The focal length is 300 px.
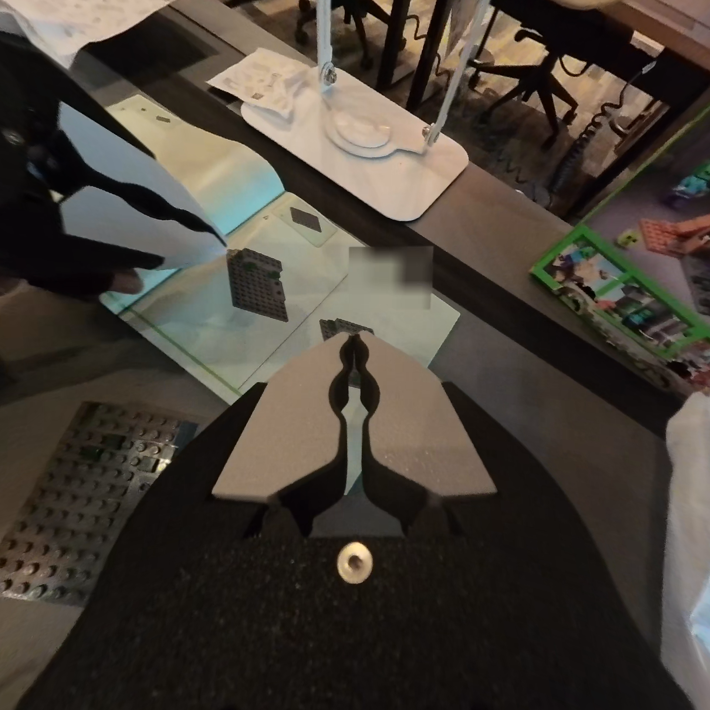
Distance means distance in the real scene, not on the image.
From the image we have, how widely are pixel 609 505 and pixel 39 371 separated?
40.4 centimetres

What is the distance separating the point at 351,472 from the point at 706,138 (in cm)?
30.2

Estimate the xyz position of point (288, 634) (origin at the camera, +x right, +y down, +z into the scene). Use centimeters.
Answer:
(-0.9, 3.9, 4.2)

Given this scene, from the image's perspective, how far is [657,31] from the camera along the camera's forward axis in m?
0.847

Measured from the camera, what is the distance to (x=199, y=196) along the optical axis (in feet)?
0.782

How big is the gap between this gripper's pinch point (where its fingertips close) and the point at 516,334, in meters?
0.192

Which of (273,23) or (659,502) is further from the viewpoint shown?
(273,23)

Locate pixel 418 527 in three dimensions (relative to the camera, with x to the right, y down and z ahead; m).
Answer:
(0.012, 0.033, 0.058)

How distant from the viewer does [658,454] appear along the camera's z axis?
247 mm

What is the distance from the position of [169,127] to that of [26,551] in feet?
1.130

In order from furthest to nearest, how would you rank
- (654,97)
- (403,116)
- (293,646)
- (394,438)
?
(654,97) → (403,116) → (394,438) → (293,646)

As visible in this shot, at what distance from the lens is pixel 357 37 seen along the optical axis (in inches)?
71.44

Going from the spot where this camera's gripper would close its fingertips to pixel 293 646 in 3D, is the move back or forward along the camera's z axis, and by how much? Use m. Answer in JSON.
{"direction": "back", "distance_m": 0.103}

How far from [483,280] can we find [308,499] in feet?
0.909

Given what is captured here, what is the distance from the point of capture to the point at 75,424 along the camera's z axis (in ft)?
0.587

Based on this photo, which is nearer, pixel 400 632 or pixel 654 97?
pixel 400 632

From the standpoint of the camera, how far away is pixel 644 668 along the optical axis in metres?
0.042

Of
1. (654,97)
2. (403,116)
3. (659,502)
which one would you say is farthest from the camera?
(654,97)

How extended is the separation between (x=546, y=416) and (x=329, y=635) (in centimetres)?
25.6

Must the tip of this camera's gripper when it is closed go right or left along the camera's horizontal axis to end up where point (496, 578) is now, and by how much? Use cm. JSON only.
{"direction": "right", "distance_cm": 2.2}

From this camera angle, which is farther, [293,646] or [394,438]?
[394,438]

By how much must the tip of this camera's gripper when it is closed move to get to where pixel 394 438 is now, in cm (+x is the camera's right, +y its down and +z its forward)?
(1.0, 3.0, -6.7)

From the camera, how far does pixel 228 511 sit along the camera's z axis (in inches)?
2.40

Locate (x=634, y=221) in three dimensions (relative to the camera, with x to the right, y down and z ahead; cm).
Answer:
(21.1, -10.1, 22.6)

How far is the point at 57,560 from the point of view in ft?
0.509

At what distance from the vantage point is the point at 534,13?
1040 mm

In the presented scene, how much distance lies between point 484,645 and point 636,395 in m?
0.324
